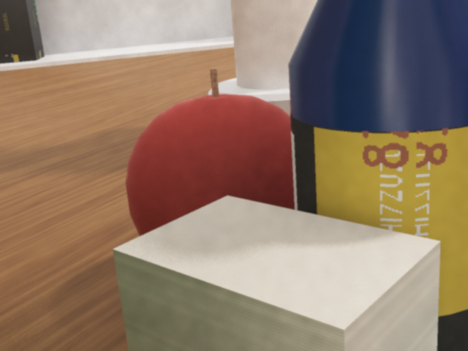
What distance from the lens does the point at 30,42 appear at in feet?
3.535

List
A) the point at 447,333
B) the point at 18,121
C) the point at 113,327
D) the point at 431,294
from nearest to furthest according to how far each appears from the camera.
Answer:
the point at 431,294 → the point at 447,333 → the point at 113,327 → the point at 18,121

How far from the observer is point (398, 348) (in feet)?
0.350

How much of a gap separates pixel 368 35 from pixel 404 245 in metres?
0.044

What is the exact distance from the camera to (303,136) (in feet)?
0.453

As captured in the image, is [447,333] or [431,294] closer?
[431,294]

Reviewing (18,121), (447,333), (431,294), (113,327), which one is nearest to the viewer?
(431,294)

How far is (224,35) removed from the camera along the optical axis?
1269mm

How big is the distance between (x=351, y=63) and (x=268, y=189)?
2.93 inches

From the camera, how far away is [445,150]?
0.403 feet

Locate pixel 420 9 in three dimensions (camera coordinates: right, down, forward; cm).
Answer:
(3.8, -3.4, 12.0)

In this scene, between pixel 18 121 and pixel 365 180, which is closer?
pixel 365 180

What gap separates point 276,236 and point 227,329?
0.025 m

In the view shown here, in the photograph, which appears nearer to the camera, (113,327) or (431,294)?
(431,294)

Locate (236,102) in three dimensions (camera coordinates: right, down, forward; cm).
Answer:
(0.1, -2.6, 20.5)

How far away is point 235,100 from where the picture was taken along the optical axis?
0.207 metres

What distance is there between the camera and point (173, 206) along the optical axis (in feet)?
0.625

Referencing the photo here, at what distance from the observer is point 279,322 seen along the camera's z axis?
0.097m

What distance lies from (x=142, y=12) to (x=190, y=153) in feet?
3.586

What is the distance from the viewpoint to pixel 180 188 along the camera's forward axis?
0.189 meters

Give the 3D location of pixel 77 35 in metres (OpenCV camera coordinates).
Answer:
(-0.321, -0.288, 1.199)

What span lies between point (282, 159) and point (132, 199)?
0.180 feet

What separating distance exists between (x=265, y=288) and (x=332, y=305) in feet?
0.042
